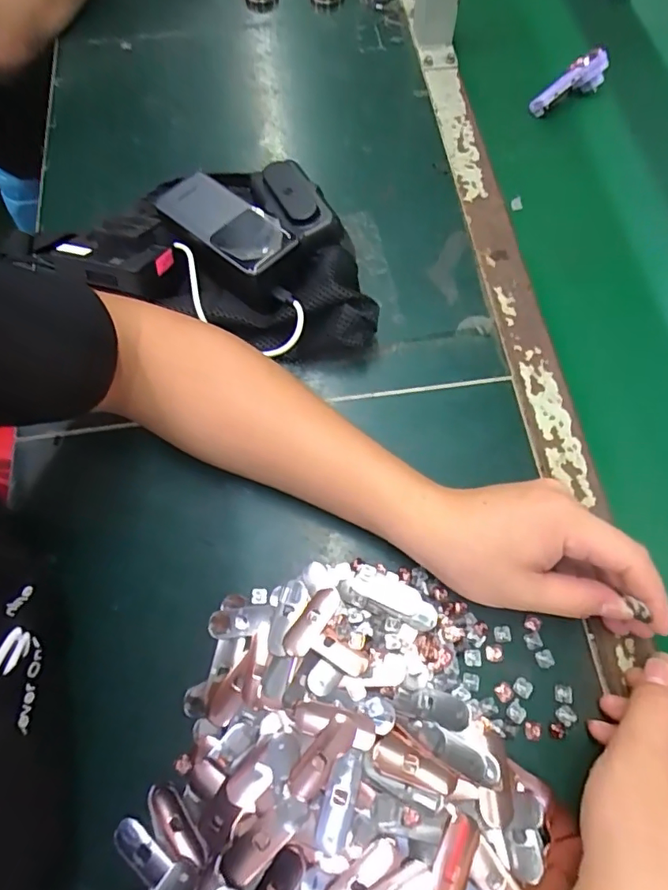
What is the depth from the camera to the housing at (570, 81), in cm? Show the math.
Edges: (534, 117), (606, 50)
Physical size across the line of sight ≈ 10.4 cm
Apparent size = √((606 − 534)² + (117 − 50)²) = 98 px
Focal length ≈ 520 px
Distance from the camera = focal length × physical size / apparent size = 520 × 10.4 / 98 = 55.2 cm
